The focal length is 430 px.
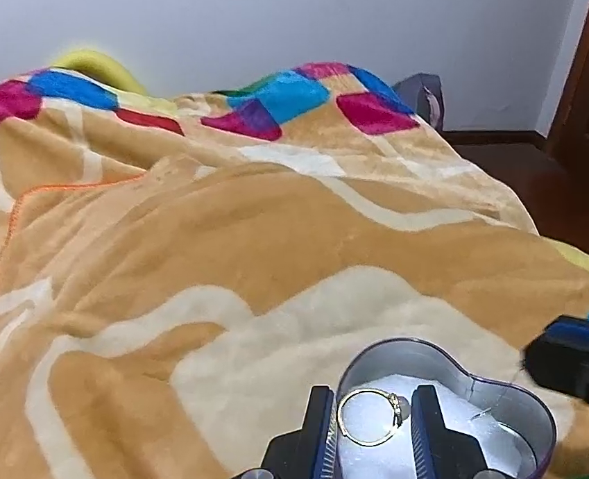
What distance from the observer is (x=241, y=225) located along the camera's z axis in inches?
10.89

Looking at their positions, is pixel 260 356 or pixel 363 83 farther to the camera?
pixel 363 83

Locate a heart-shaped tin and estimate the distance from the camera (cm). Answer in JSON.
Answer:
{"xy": [521, 436], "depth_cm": 15.3}

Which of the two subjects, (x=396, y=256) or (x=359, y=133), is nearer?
(x=396, y=256)

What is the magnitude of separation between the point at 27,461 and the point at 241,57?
4.460 feet

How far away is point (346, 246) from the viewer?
0.277m

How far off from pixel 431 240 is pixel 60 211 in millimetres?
347

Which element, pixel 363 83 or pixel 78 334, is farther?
pixel 363 83

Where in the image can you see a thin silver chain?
(490, 405)

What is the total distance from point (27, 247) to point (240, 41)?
3.714ft

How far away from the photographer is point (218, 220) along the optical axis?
27.8 cm

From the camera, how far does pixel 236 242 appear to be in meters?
0.267

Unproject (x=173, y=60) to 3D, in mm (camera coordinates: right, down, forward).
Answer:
(-403, -571, 1242)

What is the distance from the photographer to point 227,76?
52.92 inches

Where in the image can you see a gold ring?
(368,416)

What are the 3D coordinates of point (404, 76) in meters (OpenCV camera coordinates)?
(0.401, -0.650, 1.551)

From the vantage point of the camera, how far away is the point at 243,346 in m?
0.226

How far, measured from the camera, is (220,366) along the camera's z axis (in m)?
0.214

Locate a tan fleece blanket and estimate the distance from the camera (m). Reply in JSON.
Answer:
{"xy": [236, 262], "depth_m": 0.258}

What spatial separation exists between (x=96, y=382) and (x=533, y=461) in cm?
20.6

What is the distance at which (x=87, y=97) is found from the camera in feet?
1.723
